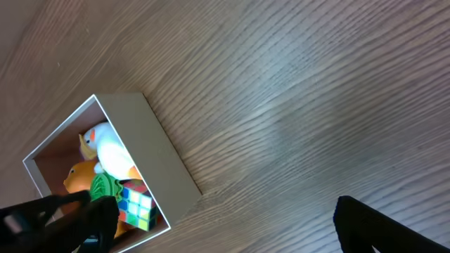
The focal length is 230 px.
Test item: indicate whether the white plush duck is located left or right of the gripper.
Easy: left.

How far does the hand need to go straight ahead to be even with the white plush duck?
8.0 in along the approach axis.

